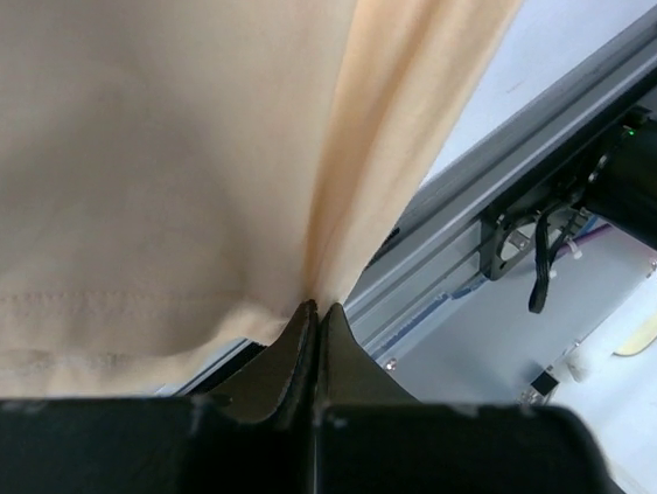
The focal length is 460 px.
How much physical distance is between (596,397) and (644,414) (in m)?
0.198

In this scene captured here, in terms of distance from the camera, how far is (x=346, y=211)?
0.514ft

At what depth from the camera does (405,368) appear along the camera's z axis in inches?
11.77

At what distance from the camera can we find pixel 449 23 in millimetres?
138

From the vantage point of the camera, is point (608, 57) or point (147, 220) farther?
point (608, 57)

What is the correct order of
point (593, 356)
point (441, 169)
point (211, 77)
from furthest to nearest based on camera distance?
point (593, 356) → point (441, 169) → point (211, 77)

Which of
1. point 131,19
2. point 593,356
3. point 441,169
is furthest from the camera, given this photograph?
point 593,356

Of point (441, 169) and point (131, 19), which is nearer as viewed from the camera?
point (131, 19)

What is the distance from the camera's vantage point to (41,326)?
132 mm

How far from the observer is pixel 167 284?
0.494 feet

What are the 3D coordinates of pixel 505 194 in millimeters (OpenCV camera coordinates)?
(94, -28, 241)

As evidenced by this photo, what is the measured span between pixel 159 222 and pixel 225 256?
0.026 m

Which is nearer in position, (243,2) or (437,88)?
(243,2)

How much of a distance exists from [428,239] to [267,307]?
9.7cm

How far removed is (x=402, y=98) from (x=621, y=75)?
18.2cm

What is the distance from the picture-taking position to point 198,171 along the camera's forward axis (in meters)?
0.134

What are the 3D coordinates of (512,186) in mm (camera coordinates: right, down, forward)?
(99, -33, 243)

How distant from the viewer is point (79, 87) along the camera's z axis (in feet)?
0.325

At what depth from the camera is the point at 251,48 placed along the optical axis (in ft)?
0.387

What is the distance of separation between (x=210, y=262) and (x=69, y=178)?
0.054 m

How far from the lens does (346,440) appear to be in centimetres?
3.1

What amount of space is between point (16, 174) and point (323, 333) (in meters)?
0.078

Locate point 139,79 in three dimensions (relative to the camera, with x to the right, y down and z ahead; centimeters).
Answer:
(-4.4, -3.9, 10.7)
